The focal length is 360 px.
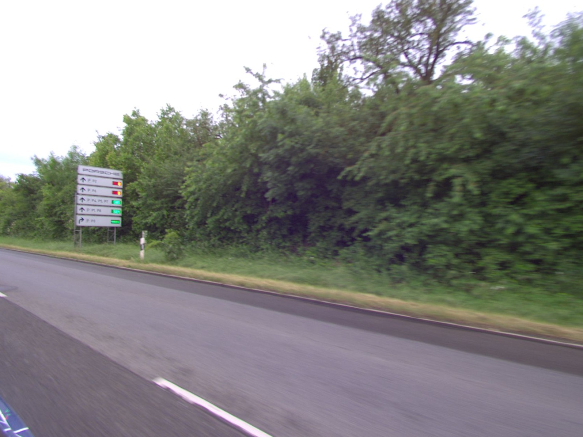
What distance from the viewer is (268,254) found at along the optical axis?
14708 mm

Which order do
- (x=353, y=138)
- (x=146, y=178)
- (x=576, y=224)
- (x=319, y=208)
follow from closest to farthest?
1. (x=576, y=224)
2. (x=353, y=138)
3. (x=319, y=208)
4. (x=146, y=178)

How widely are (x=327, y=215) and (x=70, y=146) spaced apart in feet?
91.5

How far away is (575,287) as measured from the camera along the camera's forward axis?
773cm

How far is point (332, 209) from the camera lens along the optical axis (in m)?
13.9

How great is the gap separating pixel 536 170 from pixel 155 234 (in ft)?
55.5

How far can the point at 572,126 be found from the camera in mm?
8055

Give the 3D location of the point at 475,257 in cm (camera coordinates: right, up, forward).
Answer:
(473, -98, 954)

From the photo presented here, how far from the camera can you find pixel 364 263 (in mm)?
10861

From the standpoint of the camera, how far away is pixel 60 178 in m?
30.2

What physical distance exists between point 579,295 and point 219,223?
1274 cm

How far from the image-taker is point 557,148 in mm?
8979

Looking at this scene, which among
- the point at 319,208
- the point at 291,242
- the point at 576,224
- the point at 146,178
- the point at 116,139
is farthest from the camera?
the point at 116,139

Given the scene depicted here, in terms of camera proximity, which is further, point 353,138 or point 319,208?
point 319,208

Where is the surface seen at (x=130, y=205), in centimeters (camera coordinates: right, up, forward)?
(-985, 77, 2198)

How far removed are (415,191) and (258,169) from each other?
733 centimetres

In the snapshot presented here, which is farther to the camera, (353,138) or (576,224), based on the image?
(353,138)

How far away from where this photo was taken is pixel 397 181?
1095 centimetres

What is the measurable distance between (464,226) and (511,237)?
120cm

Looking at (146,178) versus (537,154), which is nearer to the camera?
(537,154)

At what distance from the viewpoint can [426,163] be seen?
1003 centimetres

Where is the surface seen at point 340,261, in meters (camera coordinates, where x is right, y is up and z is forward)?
(1.76, -1.52, 13.21)

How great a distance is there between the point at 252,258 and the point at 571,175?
1017 centimetres
